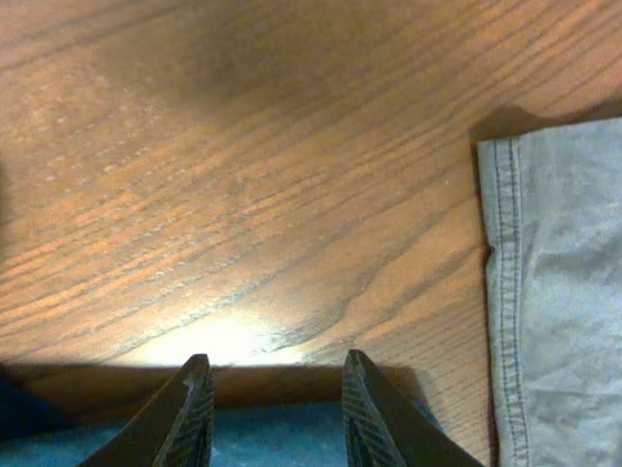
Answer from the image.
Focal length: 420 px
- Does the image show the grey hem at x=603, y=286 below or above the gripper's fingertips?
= above
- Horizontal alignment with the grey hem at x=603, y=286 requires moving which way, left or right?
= right
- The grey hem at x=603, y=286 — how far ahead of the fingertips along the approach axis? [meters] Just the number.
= 0.12
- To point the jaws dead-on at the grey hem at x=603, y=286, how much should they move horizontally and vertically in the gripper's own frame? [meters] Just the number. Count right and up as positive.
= [0.17, -0.04]
